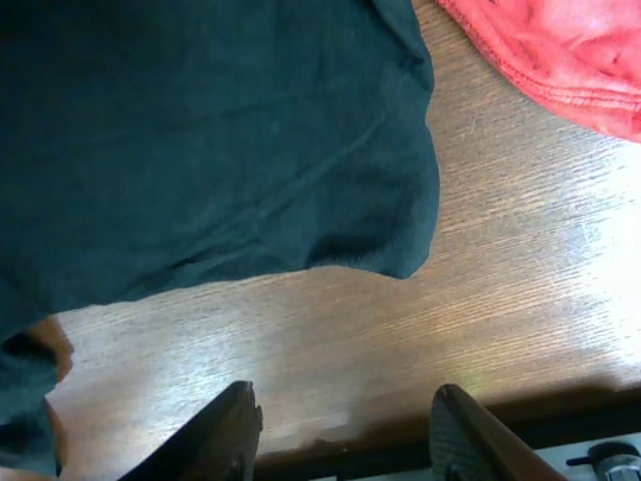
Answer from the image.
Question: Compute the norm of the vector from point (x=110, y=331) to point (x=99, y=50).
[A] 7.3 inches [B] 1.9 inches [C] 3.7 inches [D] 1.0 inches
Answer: [A]

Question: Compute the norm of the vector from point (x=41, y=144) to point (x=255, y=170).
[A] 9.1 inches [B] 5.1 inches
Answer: [B]

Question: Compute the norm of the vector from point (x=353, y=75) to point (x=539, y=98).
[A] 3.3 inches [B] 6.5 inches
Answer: [A]

